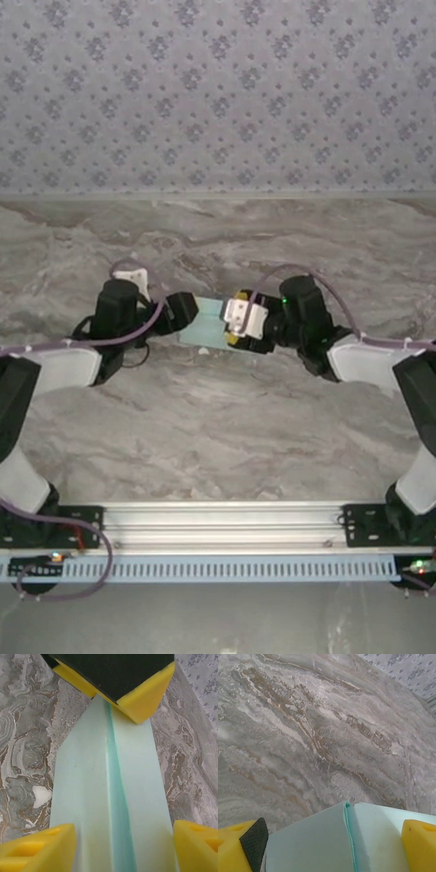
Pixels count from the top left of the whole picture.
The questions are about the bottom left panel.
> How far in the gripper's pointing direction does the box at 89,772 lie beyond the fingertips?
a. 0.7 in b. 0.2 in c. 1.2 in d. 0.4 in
c
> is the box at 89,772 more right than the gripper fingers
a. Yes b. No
b
